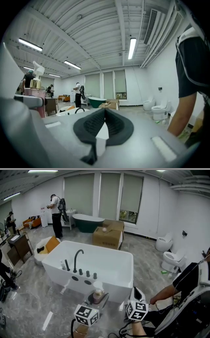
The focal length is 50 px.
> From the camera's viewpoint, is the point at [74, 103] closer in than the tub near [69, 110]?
no
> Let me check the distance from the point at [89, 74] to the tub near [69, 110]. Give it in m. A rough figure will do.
approx. 3.6 metres
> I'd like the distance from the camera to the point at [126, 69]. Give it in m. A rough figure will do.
approx. 3.4 metres
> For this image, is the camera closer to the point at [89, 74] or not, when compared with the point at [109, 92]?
no
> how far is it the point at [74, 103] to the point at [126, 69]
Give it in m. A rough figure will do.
approx. 5.2 metres
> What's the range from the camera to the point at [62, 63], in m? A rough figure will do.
approx. 2.7 metres
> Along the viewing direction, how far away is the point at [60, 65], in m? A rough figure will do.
approx. 2.6 metres
